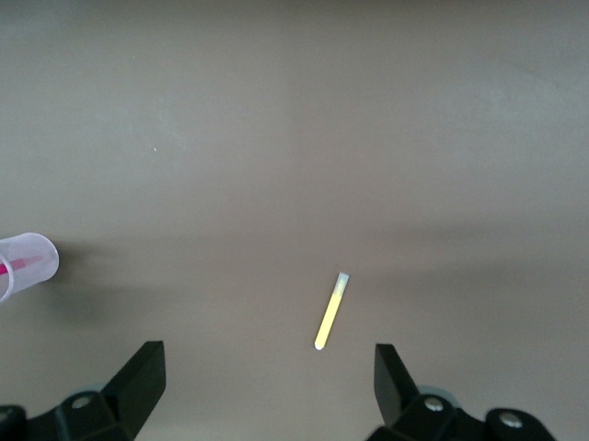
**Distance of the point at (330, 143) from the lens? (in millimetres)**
534 millimetres

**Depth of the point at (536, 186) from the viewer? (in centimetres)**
53.3 centimetres

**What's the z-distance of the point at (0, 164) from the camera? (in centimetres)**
55.4 centimetres

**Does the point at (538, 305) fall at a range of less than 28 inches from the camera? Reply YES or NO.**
YES

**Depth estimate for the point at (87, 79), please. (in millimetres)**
530 millimetres

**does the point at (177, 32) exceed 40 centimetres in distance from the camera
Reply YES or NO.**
YES

